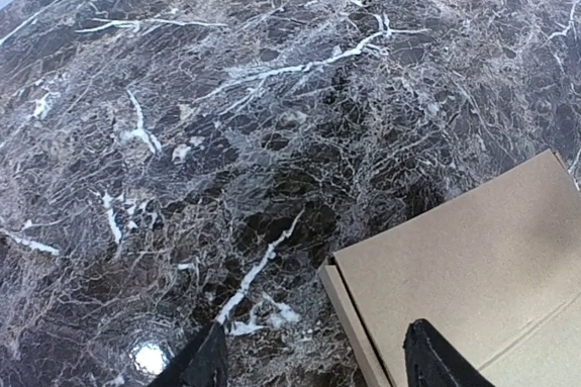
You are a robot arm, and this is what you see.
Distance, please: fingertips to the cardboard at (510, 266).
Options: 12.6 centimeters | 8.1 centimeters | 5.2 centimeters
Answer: 12.6 centimeters
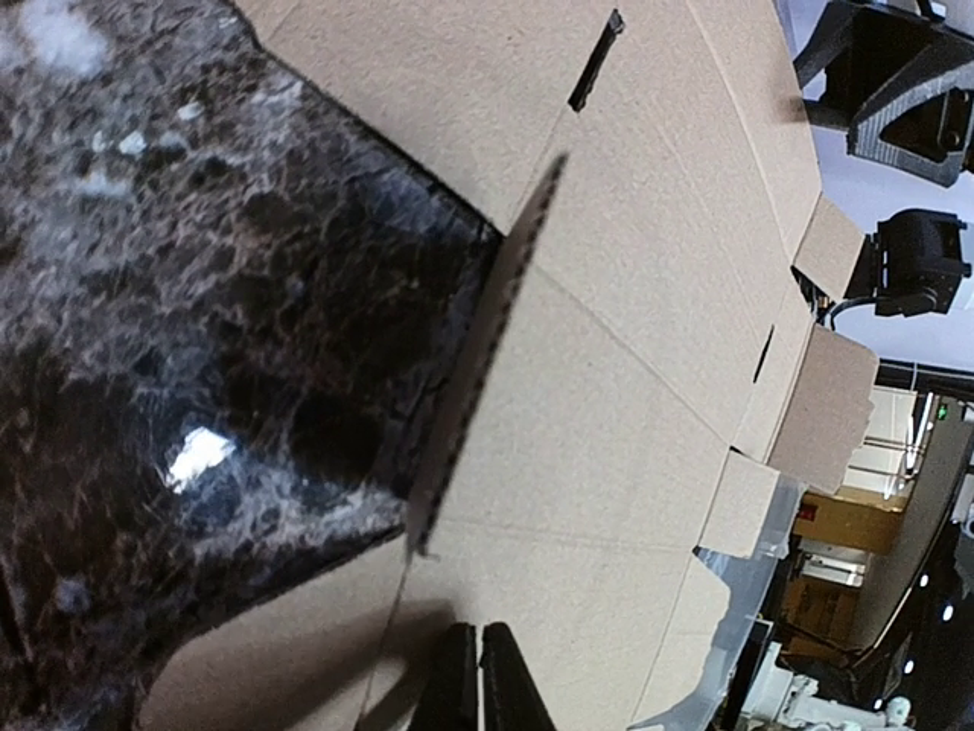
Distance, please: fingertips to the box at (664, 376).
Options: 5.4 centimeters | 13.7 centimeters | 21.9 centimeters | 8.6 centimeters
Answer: 8.6 centimeters
